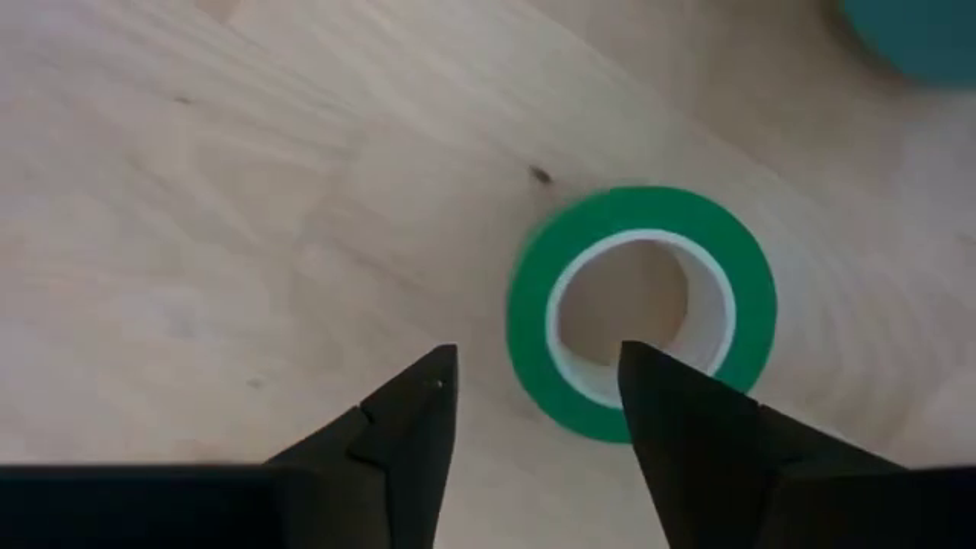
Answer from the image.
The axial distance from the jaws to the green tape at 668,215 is 11 mm.
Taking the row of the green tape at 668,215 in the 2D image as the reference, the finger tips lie below it.
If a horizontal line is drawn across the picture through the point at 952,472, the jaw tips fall above it.
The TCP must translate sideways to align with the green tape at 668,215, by 29 mm to the right.
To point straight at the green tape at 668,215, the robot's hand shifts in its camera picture up.
